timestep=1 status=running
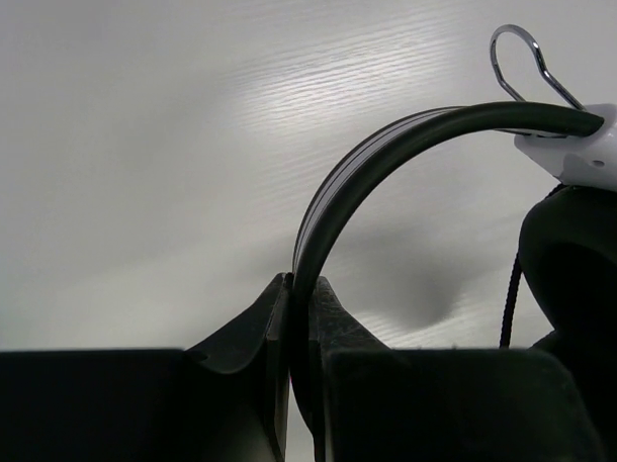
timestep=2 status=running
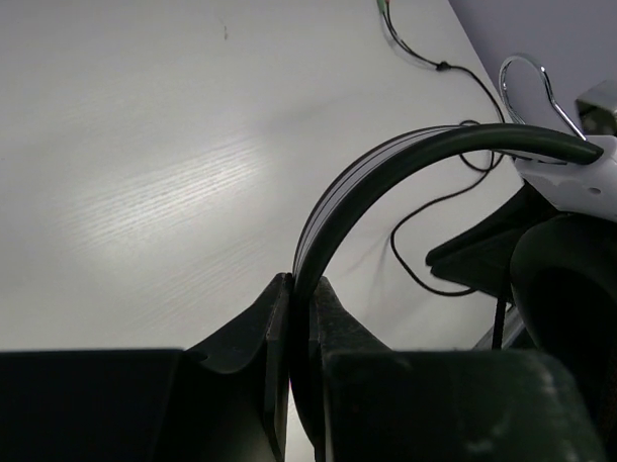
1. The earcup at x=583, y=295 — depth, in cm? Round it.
About 15 cm
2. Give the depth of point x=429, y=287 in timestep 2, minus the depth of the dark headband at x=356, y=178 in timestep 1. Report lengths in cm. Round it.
41 cm
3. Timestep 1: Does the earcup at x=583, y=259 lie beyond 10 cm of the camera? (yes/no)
Yes
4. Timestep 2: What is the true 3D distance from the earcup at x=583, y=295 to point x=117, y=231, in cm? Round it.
About 36 cm
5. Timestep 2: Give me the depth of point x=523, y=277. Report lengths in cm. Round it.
About 17 cm
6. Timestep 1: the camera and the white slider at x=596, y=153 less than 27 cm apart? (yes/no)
Yes
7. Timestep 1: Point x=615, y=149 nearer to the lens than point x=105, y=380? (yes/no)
No
